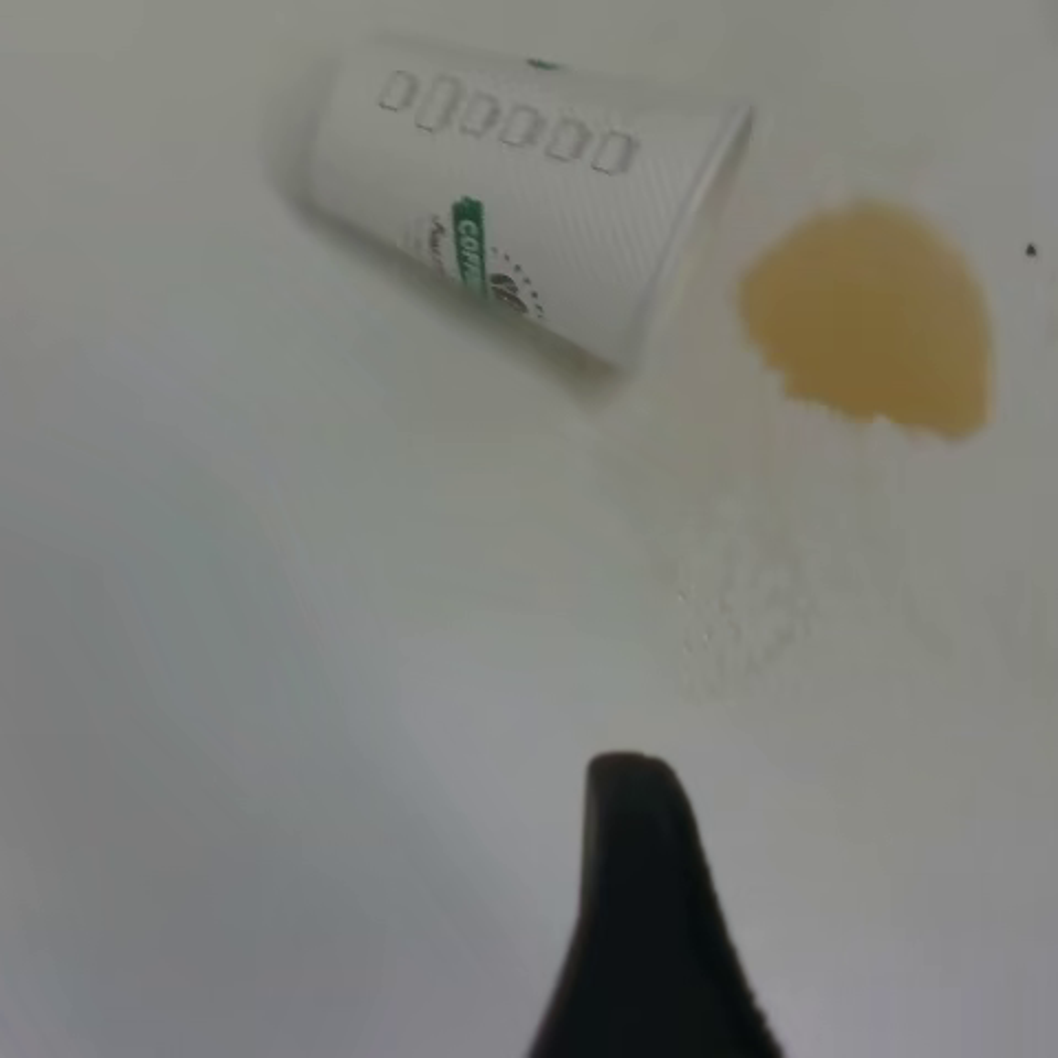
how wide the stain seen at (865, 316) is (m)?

about 0.090m

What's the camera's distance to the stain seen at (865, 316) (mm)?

about 478mm

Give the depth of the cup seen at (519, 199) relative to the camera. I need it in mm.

about 404mm

